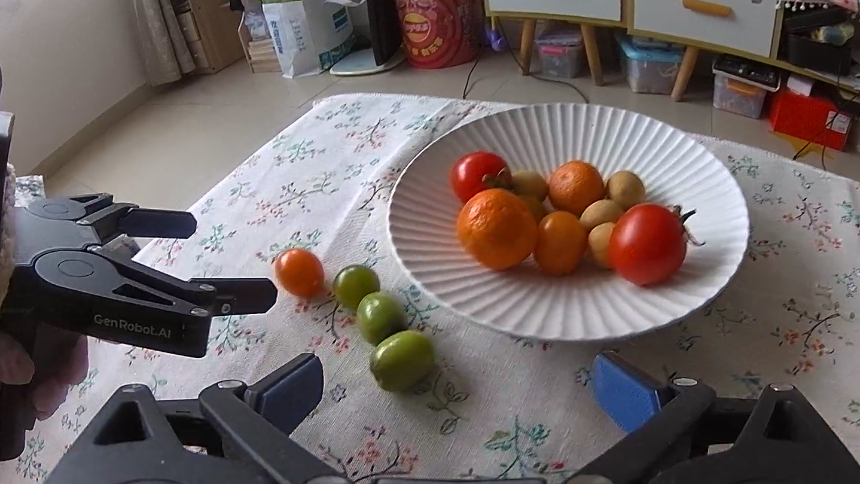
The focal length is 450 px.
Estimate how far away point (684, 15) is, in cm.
85.3
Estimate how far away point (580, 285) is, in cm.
22.8
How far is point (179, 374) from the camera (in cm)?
24.0
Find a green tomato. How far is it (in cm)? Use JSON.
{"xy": [379, 318], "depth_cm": 22.7}
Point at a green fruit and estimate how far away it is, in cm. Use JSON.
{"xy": [402, 359], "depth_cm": 20.6}
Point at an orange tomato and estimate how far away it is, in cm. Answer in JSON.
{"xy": [299, 272], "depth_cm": 26.2}
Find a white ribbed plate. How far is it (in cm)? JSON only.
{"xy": [588, 305], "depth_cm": 20.6}
